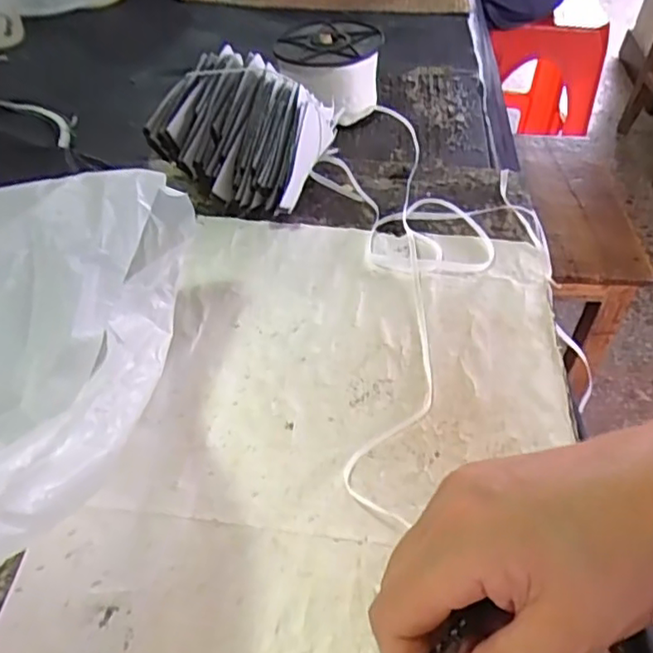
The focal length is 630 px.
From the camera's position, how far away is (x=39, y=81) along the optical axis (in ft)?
2.214

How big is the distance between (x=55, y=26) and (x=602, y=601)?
0.789 m

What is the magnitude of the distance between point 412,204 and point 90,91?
400 mm

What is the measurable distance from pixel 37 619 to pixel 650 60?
7.163 ft

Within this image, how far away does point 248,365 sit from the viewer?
35.2 centimetres

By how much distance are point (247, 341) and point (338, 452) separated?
0.091m

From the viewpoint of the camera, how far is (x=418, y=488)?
30.2 cm

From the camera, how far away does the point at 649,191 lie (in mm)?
1786

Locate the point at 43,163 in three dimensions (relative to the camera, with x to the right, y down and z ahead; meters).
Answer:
(-0.233, -0.134, 0.515)

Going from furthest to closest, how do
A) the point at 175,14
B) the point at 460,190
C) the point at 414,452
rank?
the point at 175,14
the point at 460,190
the point at 414,452

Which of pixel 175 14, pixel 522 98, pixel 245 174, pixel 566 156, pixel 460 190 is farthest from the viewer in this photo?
pixel 522 98

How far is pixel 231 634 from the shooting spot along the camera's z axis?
0.840 ft

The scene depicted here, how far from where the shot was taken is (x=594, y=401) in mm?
1298

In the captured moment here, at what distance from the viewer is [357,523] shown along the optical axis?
0.290 m

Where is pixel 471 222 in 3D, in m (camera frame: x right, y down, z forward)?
(0.102, -0.074, 0.443)

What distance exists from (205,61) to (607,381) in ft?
3.778

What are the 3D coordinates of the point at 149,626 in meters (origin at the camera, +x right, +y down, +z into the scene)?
(-0.073, 0.123, 0.257)

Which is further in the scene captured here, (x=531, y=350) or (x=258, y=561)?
(x=531, y=350)

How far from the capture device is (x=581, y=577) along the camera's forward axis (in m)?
0.202

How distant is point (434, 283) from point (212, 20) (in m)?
0.534

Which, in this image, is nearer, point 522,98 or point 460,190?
point 460,190

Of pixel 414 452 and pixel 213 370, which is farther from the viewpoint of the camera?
pixel 213 370

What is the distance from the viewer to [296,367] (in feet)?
1.145
